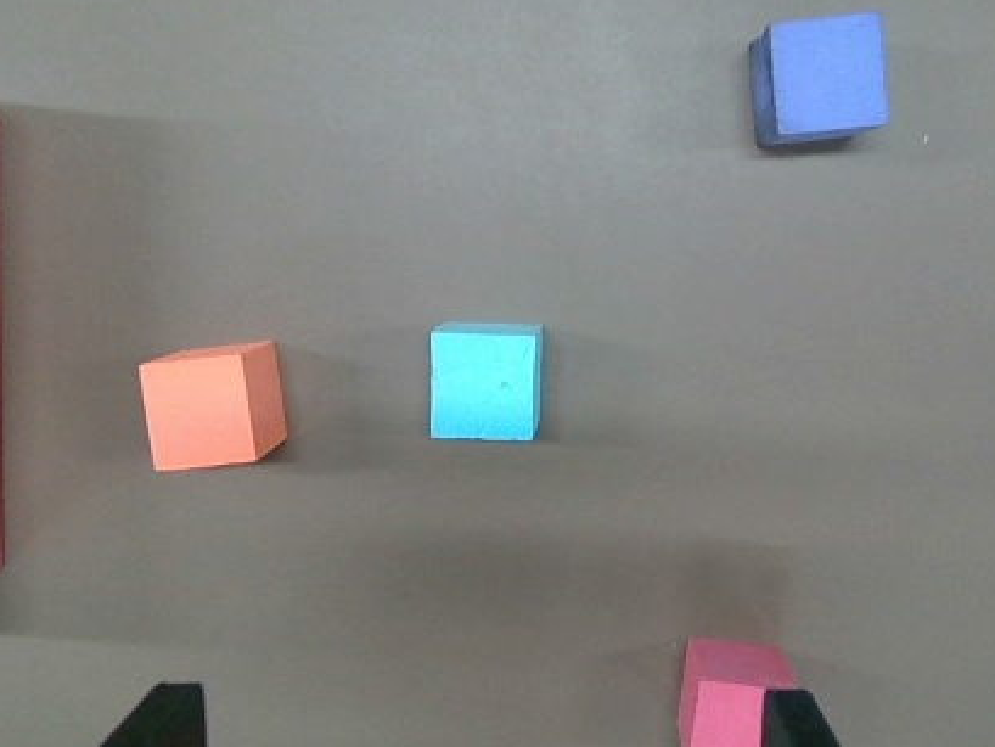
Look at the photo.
the blue block near [482, 361] sideways correction: left by 2.6 centimeters
the blue block near [482, 361] depth along approach from fingertips: 36.0 centimeters
